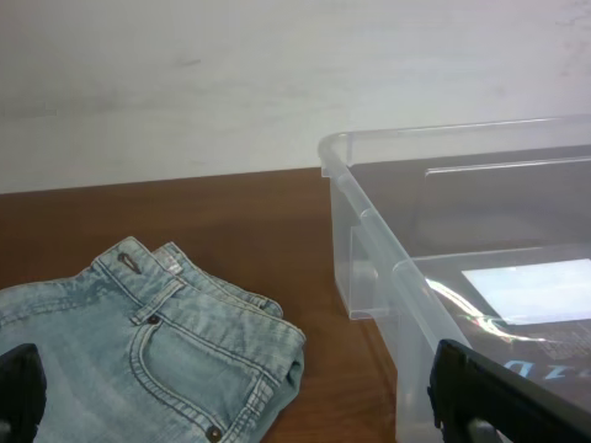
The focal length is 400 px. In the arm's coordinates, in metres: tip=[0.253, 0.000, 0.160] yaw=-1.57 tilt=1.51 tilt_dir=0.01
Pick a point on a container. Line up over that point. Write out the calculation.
Container: pixel (484, 208)
Going straight down, the gripper lands: below the image
Error right in the image ≈ 0.223 m
Error up in the image ≈ 0.270 m
Image right, in the arm's axes = (cos(yaw), sin(yaw)) = (cos(-1.57), sin(-1.57)) = (0.001, -1.000)
Image up, in the arm's axes = (-sin(yaw), cos(yaw)) = (1.000, 0.001)
Move = error right * image right + error up * image up = 0.223 * (0.001, -1.000) + 0.270 * (1.000, 0.001) = (0.270, -0.223) m
New position = tip + move = (0.253, 0.000) + (0.270, -0.223) = (0.523, -0.223) m
Length of the move = sqrt(0.270^2 + (-0.223)^2) = 0.350 m
Already lined up (within 0.02 m)? 0.350 >= 0.02, so no
